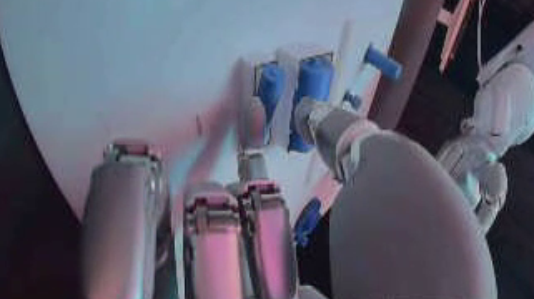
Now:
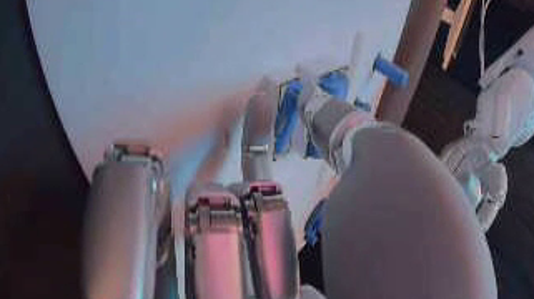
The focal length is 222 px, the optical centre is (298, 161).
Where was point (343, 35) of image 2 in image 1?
[333, 21]
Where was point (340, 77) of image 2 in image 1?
[324, 63]
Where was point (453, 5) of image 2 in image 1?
[450, 6]
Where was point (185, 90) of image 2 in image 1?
[157, 68]
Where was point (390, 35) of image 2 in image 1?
[383, 27]
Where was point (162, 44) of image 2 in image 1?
[131, 17]
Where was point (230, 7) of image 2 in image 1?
out of view
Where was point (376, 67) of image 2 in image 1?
[368, 58]
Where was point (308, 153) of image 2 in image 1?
[292, 146]
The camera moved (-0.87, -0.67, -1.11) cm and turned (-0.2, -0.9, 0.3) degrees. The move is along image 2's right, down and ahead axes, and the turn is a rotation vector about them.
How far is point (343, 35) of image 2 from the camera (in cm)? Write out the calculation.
In image 1: (333, 21)
Lens distortion: too large to triangulate
Depth ≈ 18.9 cm
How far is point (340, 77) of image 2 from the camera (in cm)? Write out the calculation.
In image 1: (324, 63)
Lens distortion: too large to triangulate
Depth ≈ 17.1 cm
